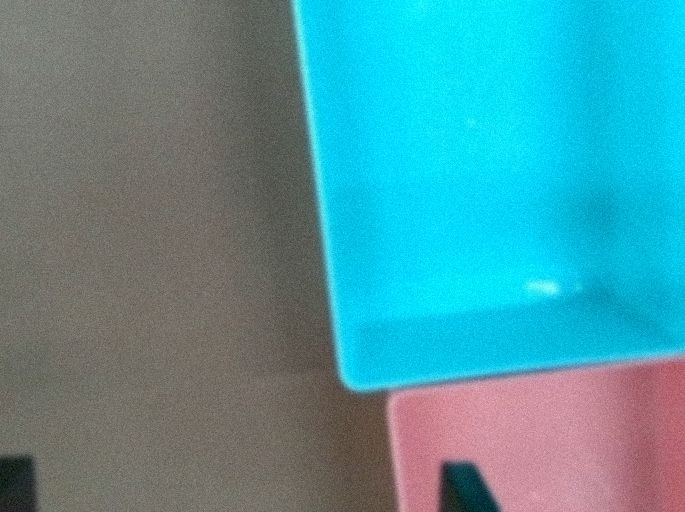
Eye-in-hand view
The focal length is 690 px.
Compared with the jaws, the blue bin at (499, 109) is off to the right.
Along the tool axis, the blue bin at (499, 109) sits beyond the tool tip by 37.7 centimetres.
